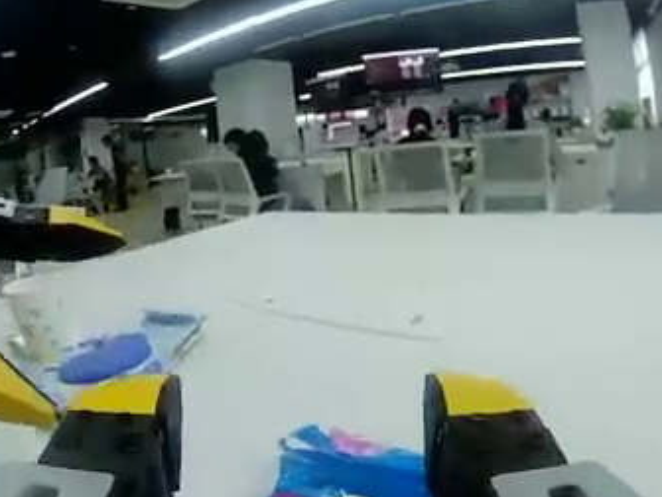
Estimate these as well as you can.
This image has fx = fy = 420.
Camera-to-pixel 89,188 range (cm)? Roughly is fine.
475
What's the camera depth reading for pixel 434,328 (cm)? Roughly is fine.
43
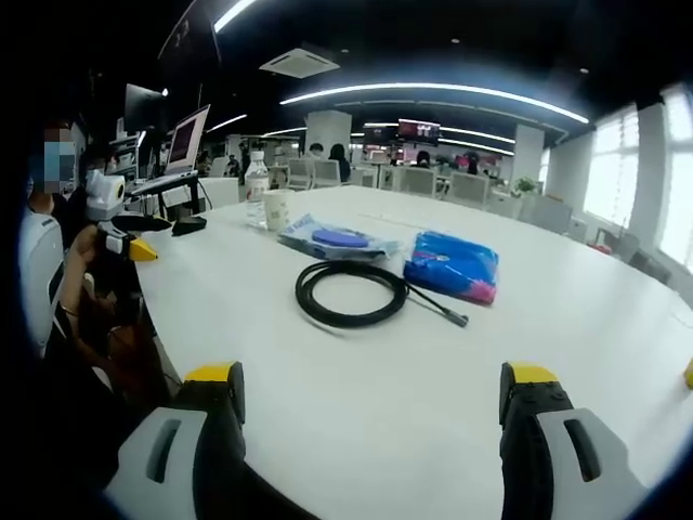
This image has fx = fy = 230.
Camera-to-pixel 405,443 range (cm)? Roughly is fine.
12
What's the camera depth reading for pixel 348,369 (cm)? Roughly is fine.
18
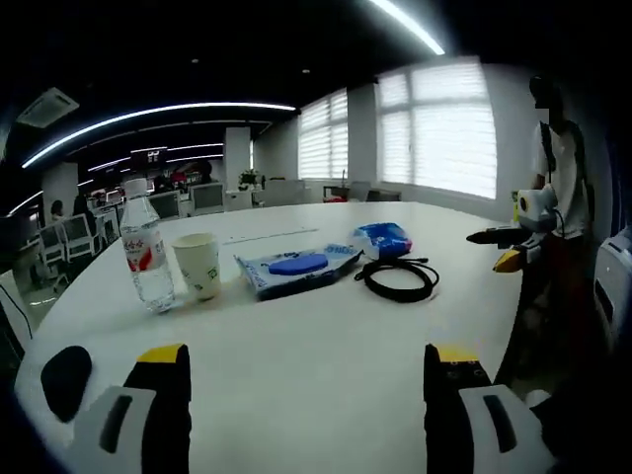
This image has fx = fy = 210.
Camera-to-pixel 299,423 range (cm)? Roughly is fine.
11
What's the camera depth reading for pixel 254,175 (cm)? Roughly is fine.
356
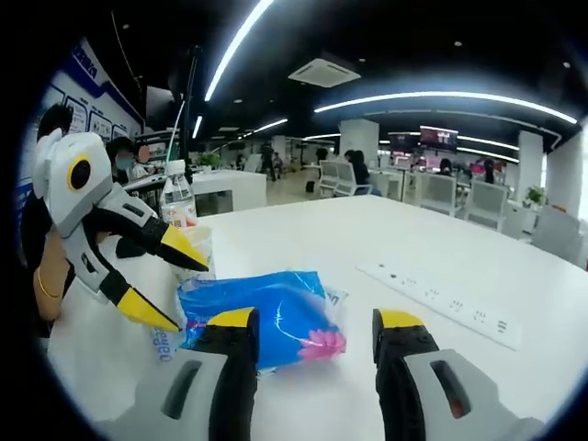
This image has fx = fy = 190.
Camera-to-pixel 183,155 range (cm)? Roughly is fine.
62
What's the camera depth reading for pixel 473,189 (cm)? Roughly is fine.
157
